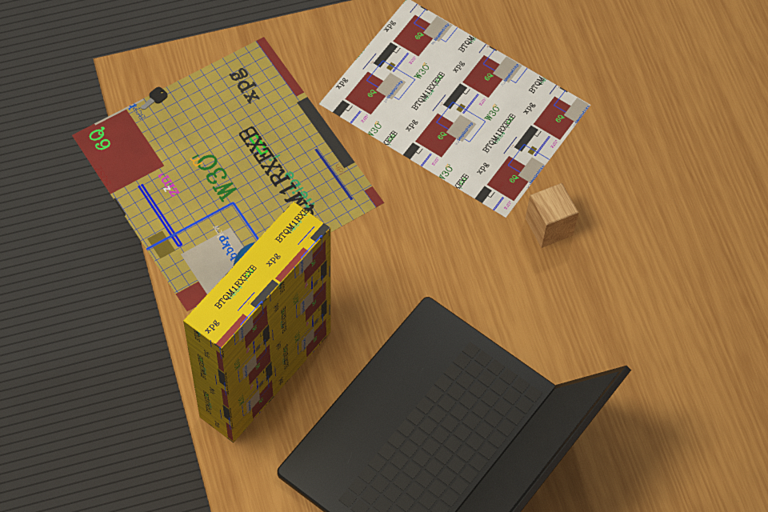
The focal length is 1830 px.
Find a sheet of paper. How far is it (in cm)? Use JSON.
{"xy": [455, 106], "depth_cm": 244.5}
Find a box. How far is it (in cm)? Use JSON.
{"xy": [261, 322], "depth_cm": 203.2}
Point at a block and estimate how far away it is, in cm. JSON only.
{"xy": [551, 215], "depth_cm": 230.0}
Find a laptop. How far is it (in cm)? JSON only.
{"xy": [442, 426], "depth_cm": 222.3}
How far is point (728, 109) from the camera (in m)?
2.455
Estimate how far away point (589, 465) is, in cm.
221.9
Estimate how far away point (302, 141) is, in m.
2.415
